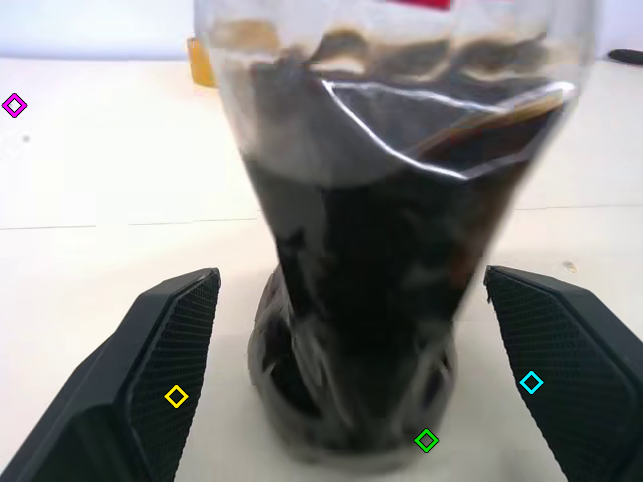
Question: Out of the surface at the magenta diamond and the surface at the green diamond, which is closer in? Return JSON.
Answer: {"result": "surface at the green diamond"}

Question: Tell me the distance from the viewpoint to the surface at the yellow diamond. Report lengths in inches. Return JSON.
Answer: {"result_in": 2.8}

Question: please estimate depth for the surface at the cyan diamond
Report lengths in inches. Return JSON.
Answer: {"result_in": 3.2}

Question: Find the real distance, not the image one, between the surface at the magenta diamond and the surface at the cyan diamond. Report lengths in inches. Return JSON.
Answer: {"result_in": 16.6}

